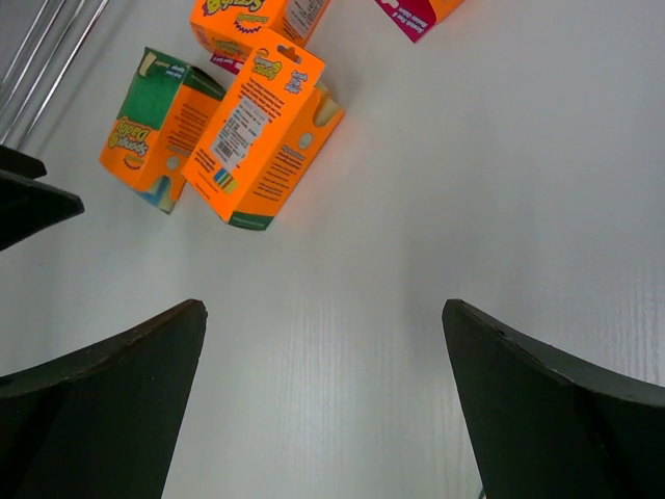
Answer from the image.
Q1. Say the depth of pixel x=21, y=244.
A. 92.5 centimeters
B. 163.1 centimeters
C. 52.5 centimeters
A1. C.

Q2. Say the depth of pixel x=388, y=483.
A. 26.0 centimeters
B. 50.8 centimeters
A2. A.

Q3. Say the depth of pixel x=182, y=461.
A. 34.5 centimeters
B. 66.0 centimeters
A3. A.

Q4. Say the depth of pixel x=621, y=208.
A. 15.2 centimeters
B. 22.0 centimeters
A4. B.

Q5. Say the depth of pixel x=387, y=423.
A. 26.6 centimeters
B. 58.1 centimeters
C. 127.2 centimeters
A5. A.

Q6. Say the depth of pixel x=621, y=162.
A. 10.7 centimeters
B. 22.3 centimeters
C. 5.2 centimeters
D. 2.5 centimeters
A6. B.

